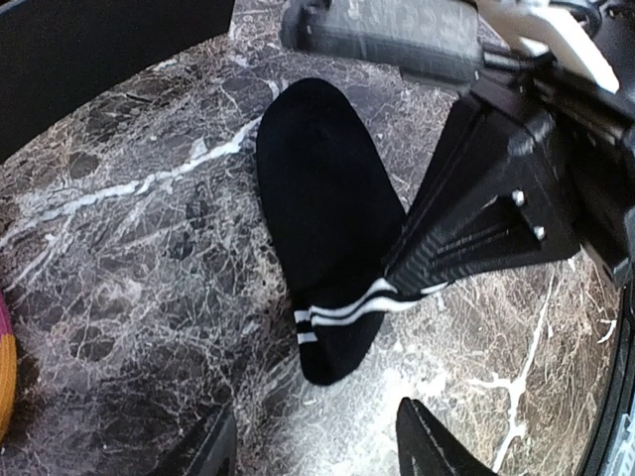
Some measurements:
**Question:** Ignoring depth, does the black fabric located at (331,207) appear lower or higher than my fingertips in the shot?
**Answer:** Higher.

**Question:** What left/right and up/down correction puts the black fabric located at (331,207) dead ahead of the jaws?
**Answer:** 8 millimeters right, 35 millimeters up.

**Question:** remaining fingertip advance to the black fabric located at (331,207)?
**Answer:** ~91 millimeters.

